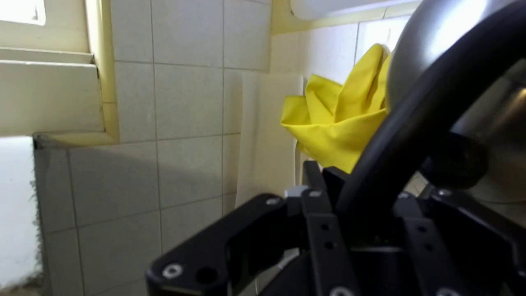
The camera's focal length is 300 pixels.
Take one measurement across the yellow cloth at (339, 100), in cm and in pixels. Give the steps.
True span ≈ 16.2 cm
Edge pixels: (306, 153), (375, 44)
Apparent span = √((375 - 306)² + (153 - 44)²) = 129 px
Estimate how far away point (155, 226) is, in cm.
47.2
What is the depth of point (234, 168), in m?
0.536
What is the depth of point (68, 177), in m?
0.389
